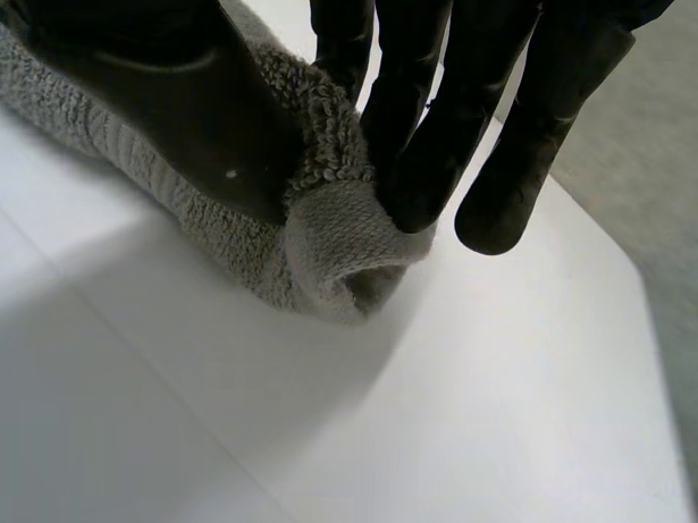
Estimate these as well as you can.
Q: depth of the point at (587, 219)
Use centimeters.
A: Roughly 53.3 cm from the viewpoint.
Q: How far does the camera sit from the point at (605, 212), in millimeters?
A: About 552 mm.
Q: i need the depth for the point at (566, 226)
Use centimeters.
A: Around 48.5 cm.
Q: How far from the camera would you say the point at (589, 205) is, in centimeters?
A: Somewhere near 55.7 cm.
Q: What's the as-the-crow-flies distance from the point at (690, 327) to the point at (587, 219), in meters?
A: Looks like 0.201 m.
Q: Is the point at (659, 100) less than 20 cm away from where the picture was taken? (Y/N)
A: N.
